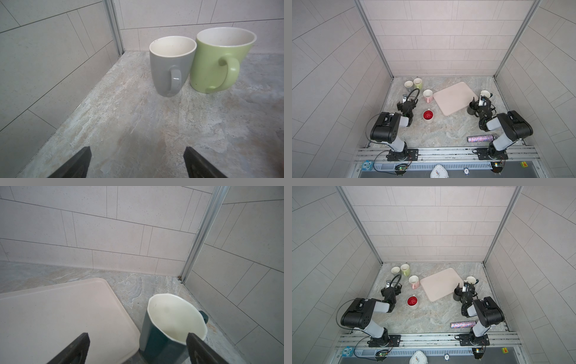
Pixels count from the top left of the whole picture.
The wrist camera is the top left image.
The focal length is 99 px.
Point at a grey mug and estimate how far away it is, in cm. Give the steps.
Location: (169, 65)
Edges: (150, 67), (191, 65)
Apparent size = √((191 − 150)² + (67 − 65)²) = 41 px
Physical size ≈ 7.1 cm
Distance = focal length × physical size / apparent size = 99 × 7.1 / 41 = 17.1 cm
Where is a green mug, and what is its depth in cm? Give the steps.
Location: (215, 62)
Edges: (217, 91), (228, 26)
Apparent size = √((228 − 217)² + (91 − 26)²) = 66 px
Physical size ≈ 11.7 cm
Distance = focal length × physical size / apparent size = 99 × 11.7 / 66 = 17.6 cm
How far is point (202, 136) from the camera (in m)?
0.166
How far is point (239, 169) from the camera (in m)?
0.133
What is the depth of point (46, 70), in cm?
23.2
